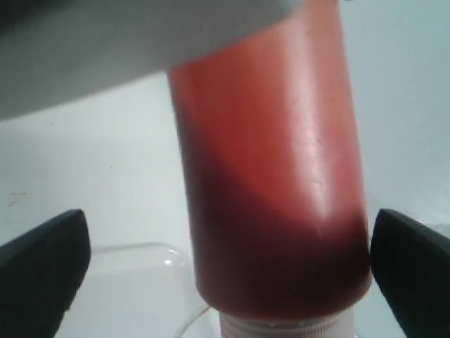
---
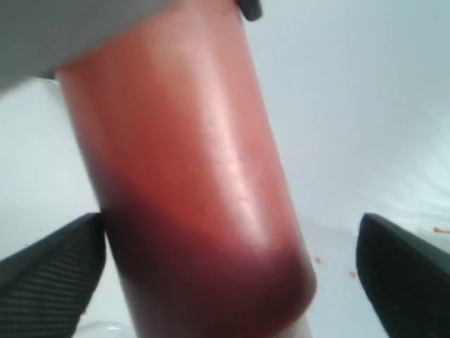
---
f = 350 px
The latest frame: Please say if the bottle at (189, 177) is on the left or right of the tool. left
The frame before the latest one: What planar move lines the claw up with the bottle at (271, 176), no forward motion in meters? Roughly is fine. right 0.01 m, up 0.04 m
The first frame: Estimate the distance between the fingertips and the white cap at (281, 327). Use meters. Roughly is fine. 0.03 m
